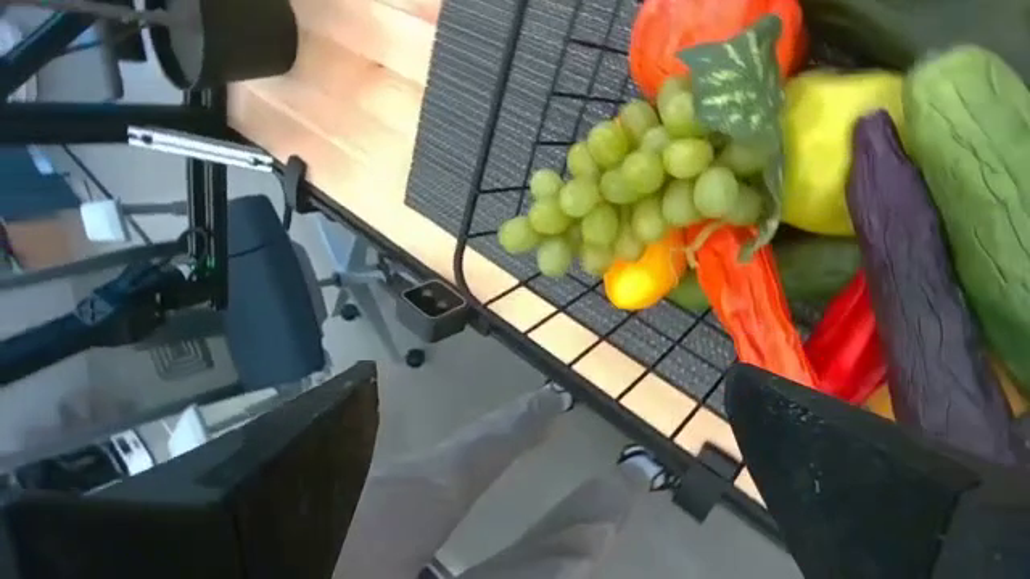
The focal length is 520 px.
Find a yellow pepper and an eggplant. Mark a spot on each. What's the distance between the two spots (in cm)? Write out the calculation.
Yellow pepper: at (831, 97), depth ≈ 20.7 cm
Eggplant: at (950, 402), depth ≈ 17.7 cm
Gap in the image plane ≈ 11.8 cm
Depth gap = 20.7 - 17.7 = 3.0 cm
Straight-line distance = sqrt(gap in the image plane^2 + depth gap^2) = sqrt(11.8^2 + 3.0^2) = 12.2 cm
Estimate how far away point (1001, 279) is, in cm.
16.6
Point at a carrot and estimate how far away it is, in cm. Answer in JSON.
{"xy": [742, 287], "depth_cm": 23.1}
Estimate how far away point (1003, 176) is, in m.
0.16
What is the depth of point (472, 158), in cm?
41.6
